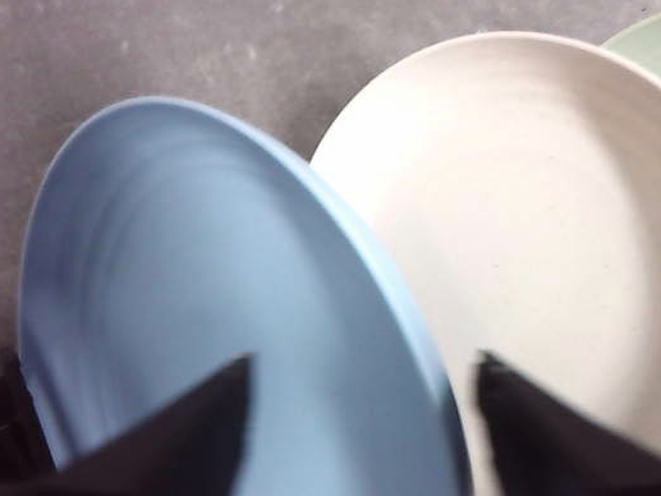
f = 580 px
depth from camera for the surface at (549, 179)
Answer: approximately 22.0 cm
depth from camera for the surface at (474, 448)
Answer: approximately 24.3 cm
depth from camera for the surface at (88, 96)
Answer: approximately 33.2 cm
